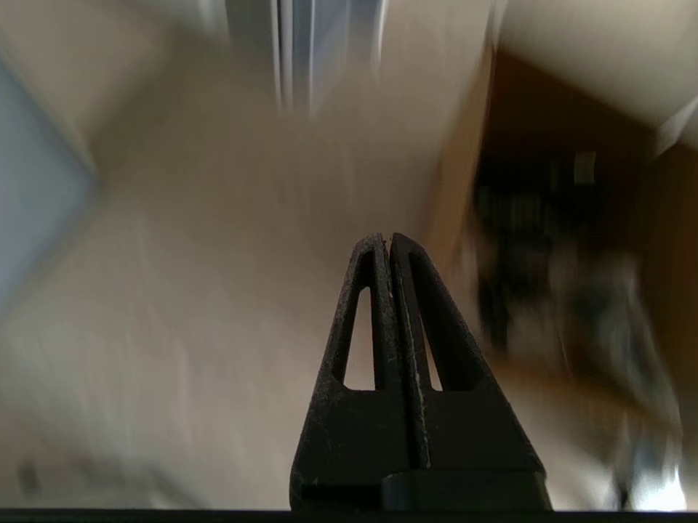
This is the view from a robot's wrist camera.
How far is the point at (299,309) from where the picture was taken, in m? A rough figure will do.

Approximately 1.02 meters

Give me the depth of the point at (20,481). I need it in m. A rough figure will do.

Approximately 0.88 meters

Find out if the point at (129,183) is farther than 0.6 meters from the camera

Yes

